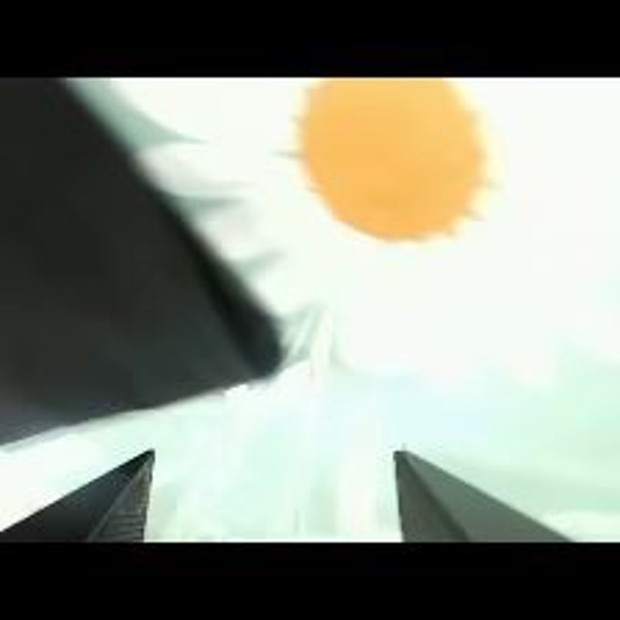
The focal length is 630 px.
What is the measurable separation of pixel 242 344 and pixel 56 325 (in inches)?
3.15

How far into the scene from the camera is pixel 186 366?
9.24 inches

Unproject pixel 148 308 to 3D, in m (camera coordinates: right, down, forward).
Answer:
(-0.042, -0.012, 0.218)

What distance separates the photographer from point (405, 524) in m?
0.18

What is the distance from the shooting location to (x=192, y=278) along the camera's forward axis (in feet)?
0.65

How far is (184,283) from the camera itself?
0.20 meters

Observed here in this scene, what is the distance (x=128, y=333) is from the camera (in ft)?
0.77

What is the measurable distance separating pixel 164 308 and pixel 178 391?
0.152 ft

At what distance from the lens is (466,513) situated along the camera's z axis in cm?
14.7

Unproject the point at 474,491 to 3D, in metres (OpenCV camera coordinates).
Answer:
(0.052, 0.037, 0.159)

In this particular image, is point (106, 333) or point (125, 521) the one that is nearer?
point (125, 521)

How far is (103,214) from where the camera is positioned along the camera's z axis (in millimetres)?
193

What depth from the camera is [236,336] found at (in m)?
0.21

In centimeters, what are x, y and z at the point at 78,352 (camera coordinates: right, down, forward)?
(-7.6, 0.3, 25.4)

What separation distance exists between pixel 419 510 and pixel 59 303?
0.15m

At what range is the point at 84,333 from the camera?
0.24 m

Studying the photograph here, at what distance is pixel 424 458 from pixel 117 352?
12.0 centimetres

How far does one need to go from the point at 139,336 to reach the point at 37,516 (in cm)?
9.8

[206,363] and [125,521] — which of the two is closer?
[125,521]

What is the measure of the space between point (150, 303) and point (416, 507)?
108mm
